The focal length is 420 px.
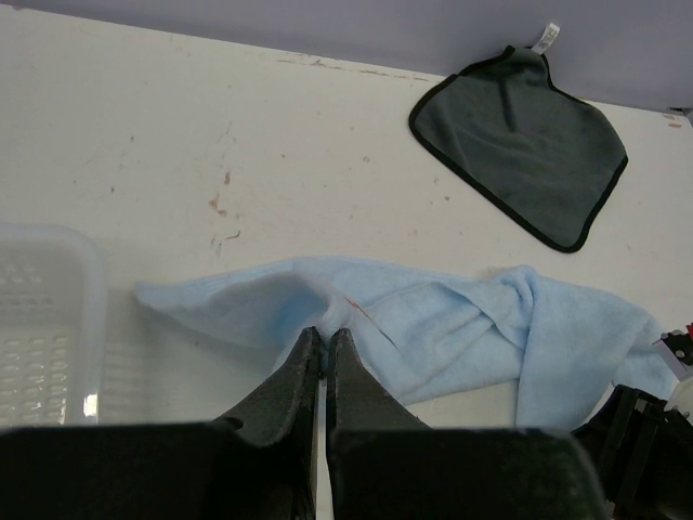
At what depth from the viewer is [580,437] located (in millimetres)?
347

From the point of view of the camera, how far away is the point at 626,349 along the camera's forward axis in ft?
1.459

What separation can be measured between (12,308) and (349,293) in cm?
27.2

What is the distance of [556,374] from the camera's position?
1.449ft

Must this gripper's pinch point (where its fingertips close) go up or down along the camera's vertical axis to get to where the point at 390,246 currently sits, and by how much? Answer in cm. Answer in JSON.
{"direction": "up", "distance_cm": 4.3}

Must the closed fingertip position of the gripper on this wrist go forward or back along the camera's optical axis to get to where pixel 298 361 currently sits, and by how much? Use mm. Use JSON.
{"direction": "back", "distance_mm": 40}

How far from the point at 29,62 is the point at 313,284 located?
1.485 feet

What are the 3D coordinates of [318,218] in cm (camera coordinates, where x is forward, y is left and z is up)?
(44.8, 3.7, 4.8)

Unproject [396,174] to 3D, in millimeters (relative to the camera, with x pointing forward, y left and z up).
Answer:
(502, -52, 105)

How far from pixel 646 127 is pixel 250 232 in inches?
26.97

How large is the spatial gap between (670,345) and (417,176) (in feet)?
0.995

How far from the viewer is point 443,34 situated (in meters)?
0.563

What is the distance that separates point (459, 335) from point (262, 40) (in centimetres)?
43.4

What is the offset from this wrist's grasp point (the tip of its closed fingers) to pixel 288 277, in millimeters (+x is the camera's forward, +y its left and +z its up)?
(48, 22, 18)

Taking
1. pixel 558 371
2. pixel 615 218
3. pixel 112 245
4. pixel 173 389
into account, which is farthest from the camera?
pixel 615 218

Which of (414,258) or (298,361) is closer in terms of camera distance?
(298,361)

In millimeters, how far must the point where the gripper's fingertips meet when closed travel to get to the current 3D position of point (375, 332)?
255

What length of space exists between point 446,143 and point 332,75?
0.170 meters

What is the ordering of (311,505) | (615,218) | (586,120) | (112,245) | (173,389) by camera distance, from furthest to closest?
(586,120), (615,218), (112,245), (173,389), (311,505)

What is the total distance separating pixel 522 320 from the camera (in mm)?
466

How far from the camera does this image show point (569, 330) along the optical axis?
45.3 centimetres

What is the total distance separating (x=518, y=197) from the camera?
0.538 m

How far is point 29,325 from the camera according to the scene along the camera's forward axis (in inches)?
12.88

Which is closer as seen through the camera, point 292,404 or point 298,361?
point 292,404

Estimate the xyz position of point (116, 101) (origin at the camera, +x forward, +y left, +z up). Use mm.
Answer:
(436, 248, 169)

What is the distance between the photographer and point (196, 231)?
404mm

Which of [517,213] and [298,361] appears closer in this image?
[298,361]
